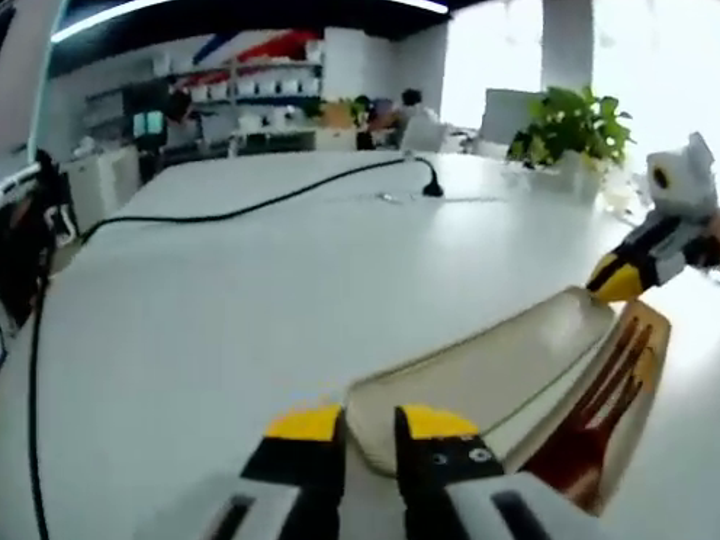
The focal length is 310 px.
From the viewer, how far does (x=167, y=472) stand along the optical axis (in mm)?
89

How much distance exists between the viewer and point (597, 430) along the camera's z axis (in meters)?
0.104

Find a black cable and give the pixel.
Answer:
(237, 212)

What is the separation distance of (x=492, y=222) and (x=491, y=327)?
245 millimetres

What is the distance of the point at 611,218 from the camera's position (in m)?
0.540

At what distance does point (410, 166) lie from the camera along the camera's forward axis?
74.0 centimetres

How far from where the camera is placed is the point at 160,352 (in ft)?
0.498

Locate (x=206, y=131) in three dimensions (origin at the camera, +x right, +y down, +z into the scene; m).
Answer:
(-2.024, -1.811, 3.327)

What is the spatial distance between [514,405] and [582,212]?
0.608 meters

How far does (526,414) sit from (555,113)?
97.9 cm

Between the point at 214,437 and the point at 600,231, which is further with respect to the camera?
the point at 600,231

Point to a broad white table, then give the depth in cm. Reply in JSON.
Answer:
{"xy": [263, 293], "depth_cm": 21.5}

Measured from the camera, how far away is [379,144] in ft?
9.562

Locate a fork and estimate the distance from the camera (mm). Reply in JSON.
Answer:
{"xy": [619, 365], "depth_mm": 145}

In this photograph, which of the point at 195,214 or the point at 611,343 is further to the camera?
the point at 195,214

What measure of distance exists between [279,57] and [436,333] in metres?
5.153

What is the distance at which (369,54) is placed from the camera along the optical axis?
4229 millimetres

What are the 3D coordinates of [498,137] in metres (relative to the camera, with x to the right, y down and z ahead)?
(1.328, -1.294, 2.525)

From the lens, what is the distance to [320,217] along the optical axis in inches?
14.39

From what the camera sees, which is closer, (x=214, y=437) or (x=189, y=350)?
(x=214, y=437)

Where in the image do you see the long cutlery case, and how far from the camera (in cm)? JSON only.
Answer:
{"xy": [482, 379], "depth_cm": 14.9}
